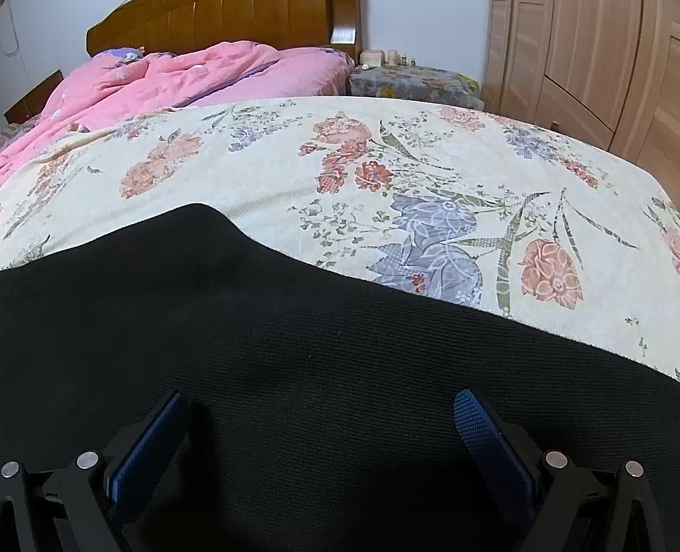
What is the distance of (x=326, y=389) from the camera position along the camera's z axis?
0.350 feet

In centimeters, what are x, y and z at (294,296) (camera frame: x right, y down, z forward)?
(-1.8, 0.8, 12.9)

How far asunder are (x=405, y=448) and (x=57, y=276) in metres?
0.217

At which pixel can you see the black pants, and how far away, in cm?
(267,375), 11.0 cm

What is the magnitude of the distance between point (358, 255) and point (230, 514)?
13.5 centimetres

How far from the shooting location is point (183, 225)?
0.507 ft

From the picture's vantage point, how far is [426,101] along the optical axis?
1.111m

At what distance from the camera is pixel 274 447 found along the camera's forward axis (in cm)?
9.5

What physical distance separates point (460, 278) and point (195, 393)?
13.6cm

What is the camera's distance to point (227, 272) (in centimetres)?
14.0

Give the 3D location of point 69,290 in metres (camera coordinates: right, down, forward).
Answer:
(-0.158, 0.005, 0.139)

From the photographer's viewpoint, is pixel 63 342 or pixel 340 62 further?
pixel 340 62

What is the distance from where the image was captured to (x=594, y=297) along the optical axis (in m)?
0.147

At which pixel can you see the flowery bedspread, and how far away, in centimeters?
(371,166), 23.0 centimeters

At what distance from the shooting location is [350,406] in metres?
0.103

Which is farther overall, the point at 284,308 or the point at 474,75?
the point at 474,75

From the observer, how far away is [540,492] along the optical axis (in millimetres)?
51

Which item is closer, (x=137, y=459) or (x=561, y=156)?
(x=137, y=459)

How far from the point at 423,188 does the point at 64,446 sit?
10.10 inches
